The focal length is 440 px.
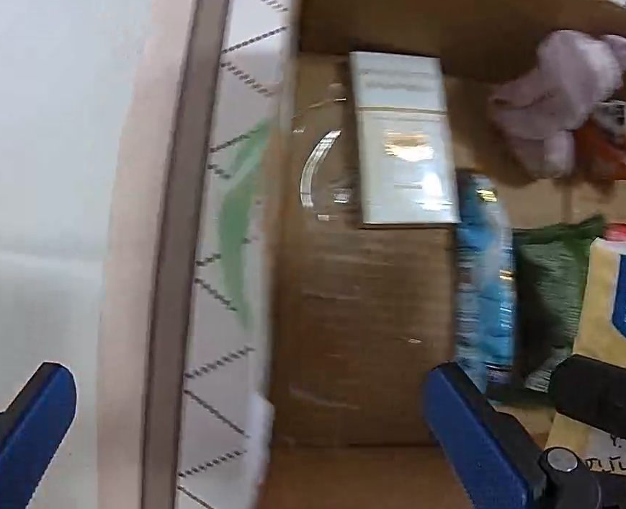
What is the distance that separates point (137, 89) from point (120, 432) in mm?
213

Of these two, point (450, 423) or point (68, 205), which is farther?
point (68, 205)

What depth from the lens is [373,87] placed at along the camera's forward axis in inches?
9.46

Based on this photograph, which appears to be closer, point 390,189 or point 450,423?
point 450,423

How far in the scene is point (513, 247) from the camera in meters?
0.249

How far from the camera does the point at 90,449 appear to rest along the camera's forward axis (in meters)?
0.233

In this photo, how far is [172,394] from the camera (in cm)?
24.2

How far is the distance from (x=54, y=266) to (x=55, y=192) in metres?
0.046

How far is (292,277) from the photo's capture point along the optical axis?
0.244 metres

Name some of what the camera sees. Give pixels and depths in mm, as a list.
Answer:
- blue wrapper (483, 275): 241 mm
- flat pale carton (403, 145): 240 mm
- green packet (555, 289): 227 mm

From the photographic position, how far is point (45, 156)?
0.236 meters

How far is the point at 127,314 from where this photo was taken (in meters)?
0.240

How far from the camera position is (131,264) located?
0.791ft

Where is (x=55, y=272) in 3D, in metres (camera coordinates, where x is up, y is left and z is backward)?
(-0.012, 0.154, -0.235)

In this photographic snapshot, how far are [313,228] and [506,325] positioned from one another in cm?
12.5

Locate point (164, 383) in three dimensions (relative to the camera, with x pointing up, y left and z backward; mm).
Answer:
(-77, 85, -241)

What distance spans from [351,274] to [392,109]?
0.096 metres
